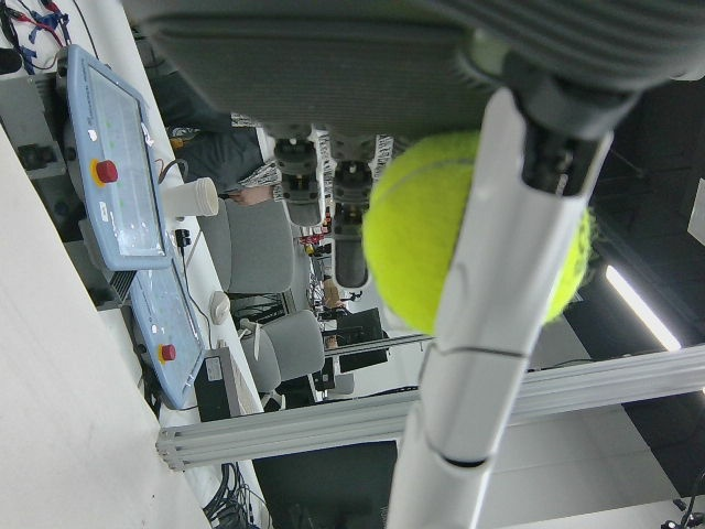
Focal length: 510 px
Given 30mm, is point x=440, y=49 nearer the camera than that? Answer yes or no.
no
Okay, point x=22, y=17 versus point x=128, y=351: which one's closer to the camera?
point x=22, y=17
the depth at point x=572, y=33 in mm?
62mm
